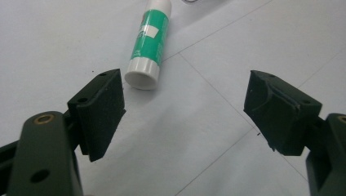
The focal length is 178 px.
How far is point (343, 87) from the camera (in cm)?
15.3
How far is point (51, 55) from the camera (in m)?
0.16
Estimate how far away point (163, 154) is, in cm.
12.2
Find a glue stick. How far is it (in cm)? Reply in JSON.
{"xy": [148, 43], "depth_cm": 14.0}
